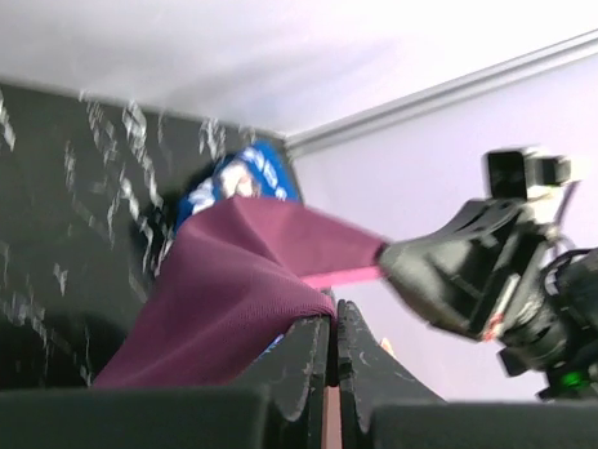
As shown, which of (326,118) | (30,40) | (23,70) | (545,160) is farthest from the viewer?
(326,118)

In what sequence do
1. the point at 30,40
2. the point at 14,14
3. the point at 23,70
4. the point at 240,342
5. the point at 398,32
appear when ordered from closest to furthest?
the point at 240,342
the point at 14,14
the point at 30,40
the point at 23,70
the point at 398,32

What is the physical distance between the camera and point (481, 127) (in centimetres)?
74.6

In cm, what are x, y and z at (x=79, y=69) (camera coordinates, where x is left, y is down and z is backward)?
(14.7, -10.4, -35.6)

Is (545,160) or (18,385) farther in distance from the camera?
(545,160)

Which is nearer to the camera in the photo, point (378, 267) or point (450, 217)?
point (378, 267)

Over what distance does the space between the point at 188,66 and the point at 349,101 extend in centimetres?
33.2

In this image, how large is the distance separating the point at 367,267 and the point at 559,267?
0.598ft

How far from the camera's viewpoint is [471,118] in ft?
2.458

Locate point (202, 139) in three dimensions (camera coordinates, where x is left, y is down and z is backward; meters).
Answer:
(0.101, -0.089, -0.549)

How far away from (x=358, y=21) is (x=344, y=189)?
42.2 centimetres

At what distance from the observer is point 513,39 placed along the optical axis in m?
0.612

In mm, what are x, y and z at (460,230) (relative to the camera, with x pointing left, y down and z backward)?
(-112, 4, -340)

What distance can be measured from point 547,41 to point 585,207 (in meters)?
0.242

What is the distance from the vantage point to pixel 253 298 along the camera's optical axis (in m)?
0.167

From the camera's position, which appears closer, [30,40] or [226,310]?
[226,310]

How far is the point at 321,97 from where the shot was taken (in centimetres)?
62.9

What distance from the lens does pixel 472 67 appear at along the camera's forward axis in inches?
27.67

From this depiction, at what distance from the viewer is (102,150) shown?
1.310 feet

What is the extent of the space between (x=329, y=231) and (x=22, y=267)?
18.0 cm

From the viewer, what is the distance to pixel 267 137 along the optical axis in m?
0.727

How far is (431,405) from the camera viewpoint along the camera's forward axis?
3.4cm

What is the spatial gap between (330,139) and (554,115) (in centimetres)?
33.9
